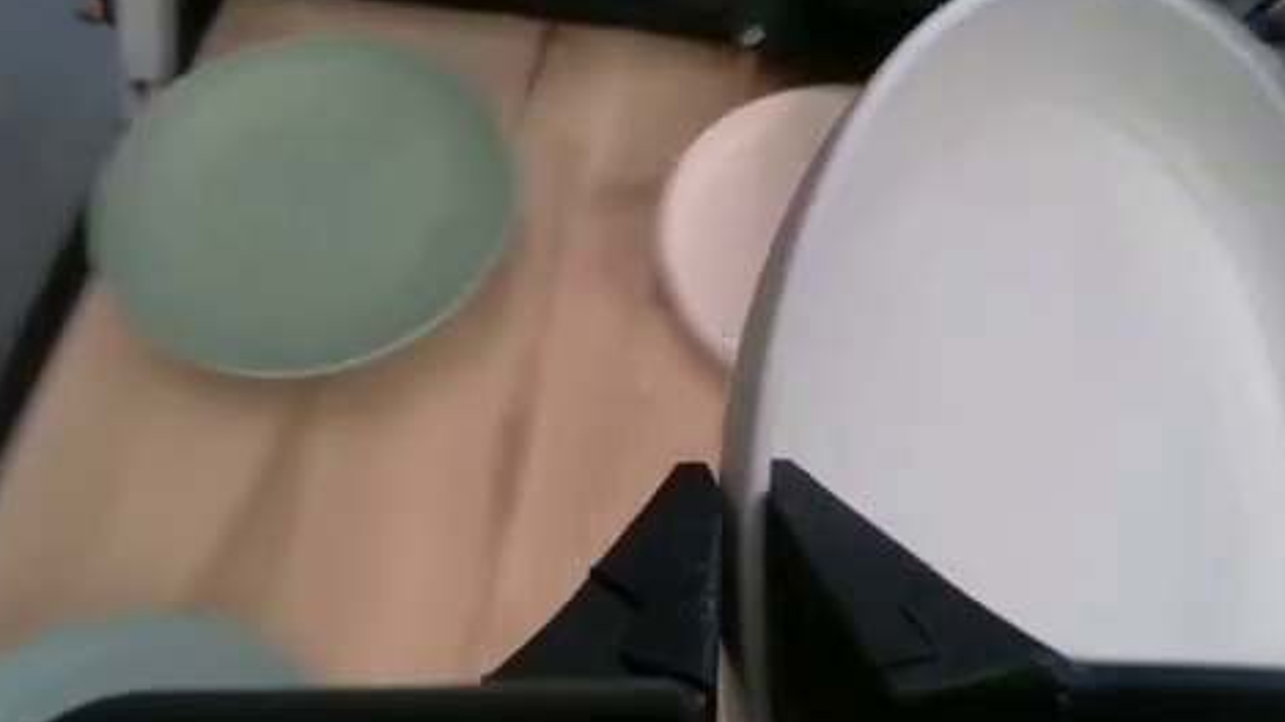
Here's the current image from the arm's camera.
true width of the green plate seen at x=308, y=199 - 20 centimeters.
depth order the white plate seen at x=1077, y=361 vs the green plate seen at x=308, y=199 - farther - The green plate.
